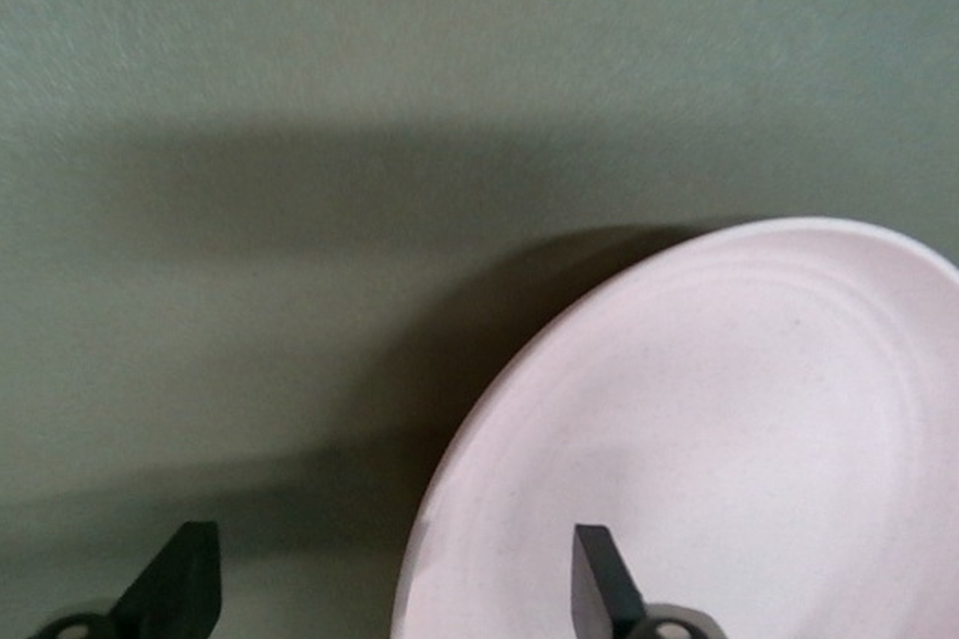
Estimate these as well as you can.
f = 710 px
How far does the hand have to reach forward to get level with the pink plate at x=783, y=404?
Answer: 1.6 inches
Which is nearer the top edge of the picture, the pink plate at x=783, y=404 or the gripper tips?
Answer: the pink plate at x=783, y=404
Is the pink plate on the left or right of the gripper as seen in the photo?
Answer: right
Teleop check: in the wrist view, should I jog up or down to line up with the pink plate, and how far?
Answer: up: 1.2 inches
